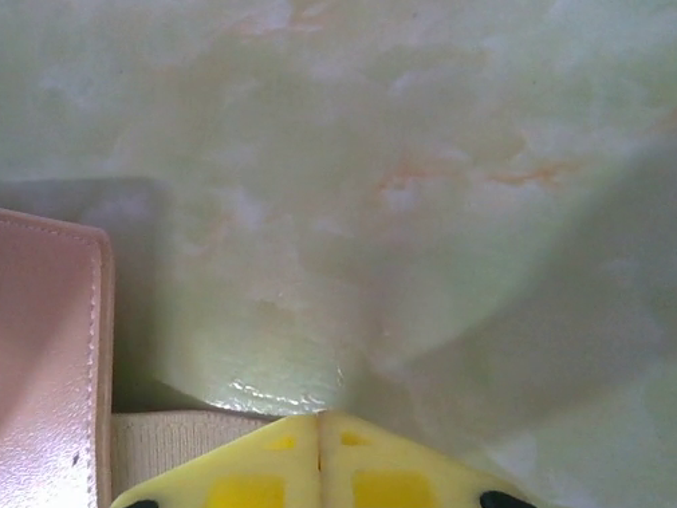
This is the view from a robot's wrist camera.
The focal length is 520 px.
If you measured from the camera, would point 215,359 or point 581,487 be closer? Point 581,487, I think.
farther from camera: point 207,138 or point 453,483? Point 207,138 is deeper.
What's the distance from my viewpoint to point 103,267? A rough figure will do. I'd estimate 110 millimetres.
